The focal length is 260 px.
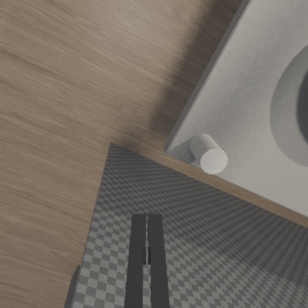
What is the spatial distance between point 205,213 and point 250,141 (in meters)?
0.753

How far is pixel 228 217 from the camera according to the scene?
113.4 centimetres

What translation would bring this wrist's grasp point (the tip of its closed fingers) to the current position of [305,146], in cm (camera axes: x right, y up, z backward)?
(20.5, 4.6, -22.3)

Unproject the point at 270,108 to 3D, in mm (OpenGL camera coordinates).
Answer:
(146, 57, -339)

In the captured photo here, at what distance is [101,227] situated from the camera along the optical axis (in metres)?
0.681

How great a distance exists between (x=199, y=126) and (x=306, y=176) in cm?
17.3

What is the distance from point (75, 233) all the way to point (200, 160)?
1.318m

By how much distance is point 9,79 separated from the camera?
112.0 centimetres

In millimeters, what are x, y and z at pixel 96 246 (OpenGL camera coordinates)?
(-134, -217, -612)

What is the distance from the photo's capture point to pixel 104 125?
1230 mm

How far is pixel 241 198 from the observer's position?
1.436 metres

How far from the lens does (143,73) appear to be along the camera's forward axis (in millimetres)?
1157

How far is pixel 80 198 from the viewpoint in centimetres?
136.6

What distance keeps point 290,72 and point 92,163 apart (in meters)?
1.088

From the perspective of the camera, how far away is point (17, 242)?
1.441 metres

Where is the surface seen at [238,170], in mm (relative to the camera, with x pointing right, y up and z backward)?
(116, -23, -369)

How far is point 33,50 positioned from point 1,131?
1.330 feet

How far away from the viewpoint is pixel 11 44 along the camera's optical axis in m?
1.071

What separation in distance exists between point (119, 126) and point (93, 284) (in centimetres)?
81.7
